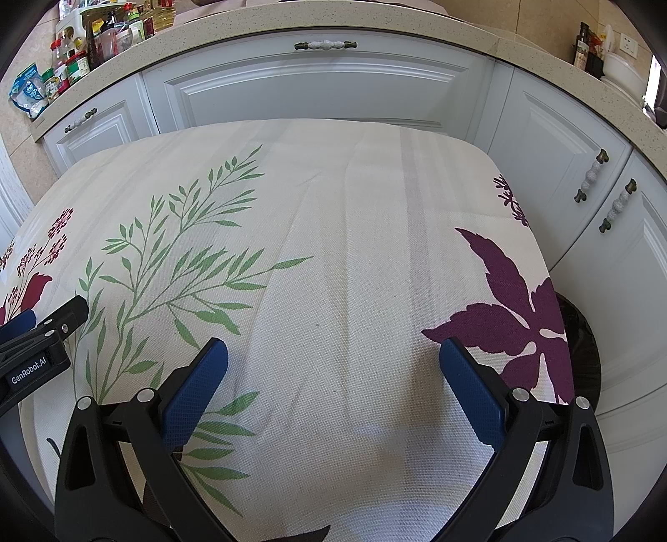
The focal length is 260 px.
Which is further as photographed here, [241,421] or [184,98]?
[184,98]

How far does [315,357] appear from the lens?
0.108 metres

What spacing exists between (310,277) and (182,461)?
11.4 cm

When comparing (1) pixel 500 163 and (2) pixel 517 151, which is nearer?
(2) pixel 517 151

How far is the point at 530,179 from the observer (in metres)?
0.419

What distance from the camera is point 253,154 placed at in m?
0.212

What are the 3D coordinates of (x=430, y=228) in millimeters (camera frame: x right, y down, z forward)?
(61, -26, 155)

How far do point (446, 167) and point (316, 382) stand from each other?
7.97 inches

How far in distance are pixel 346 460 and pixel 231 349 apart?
71 millimetres

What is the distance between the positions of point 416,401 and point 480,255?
0.098m

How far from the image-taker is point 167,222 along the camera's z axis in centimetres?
16.0

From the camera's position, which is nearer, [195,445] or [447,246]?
[195,445]

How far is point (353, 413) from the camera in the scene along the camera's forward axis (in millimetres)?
94

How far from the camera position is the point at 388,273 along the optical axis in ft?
0.442

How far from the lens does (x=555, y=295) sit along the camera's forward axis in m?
0.125

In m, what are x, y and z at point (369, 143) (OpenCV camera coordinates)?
(0.032, -0.118, 0.222)

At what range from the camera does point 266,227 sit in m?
0.155

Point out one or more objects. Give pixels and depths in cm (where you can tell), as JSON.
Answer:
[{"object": "wall socket", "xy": [629, 42]}, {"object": "dark bin", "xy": [584, 355]}, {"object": "cream tablecloth", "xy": [354, 249], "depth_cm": 14.4}]
